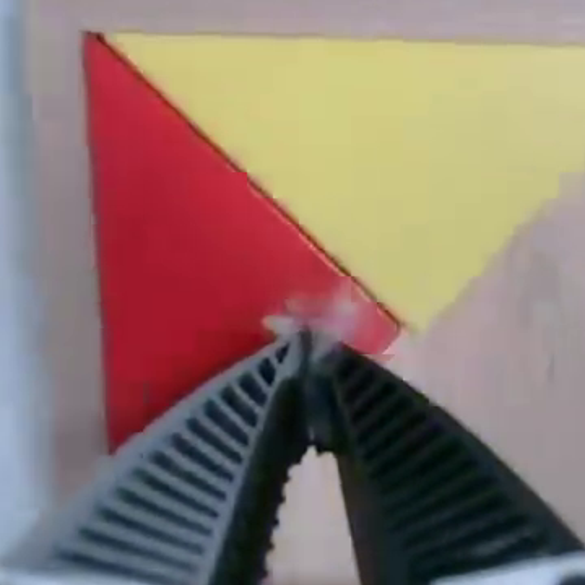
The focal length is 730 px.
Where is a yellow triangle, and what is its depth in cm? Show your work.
Location: (407, 151)
Edges: (386, 305), (395, 42)
Apparent size = √((395 − 386)² + (305 − 42)²) = 263 px
Real size ≈ 4.3 cm
Distance = focal length × real size ÷ apparent size = 730 × 4.3 ÷ 263 = 11.9 cm
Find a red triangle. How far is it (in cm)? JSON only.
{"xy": [200, 257], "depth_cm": 11.9}
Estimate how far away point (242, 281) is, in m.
0.120
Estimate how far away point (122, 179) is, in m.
0.116
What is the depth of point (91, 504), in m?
0.087
